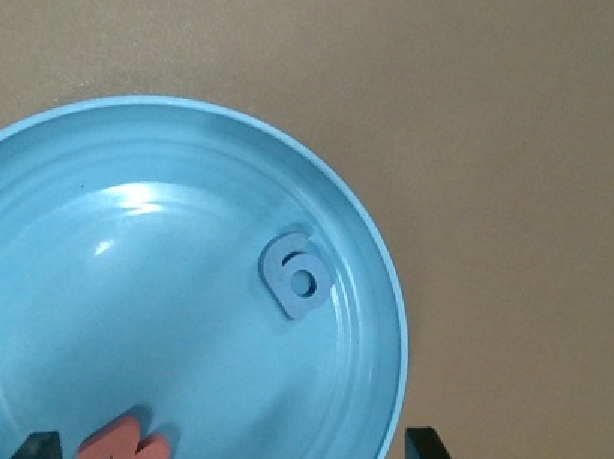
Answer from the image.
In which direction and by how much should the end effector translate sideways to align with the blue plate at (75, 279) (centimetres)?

Around 6.5cm left.

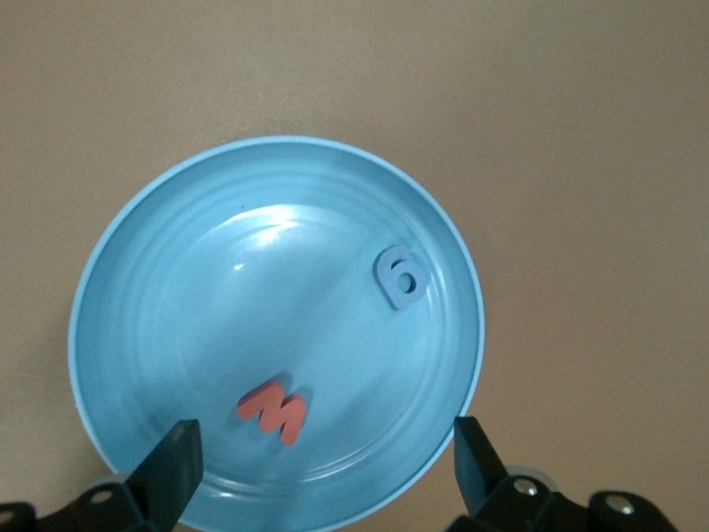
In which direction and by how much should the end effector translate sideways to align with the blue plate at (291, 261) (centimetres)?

Around 2.3cm left.

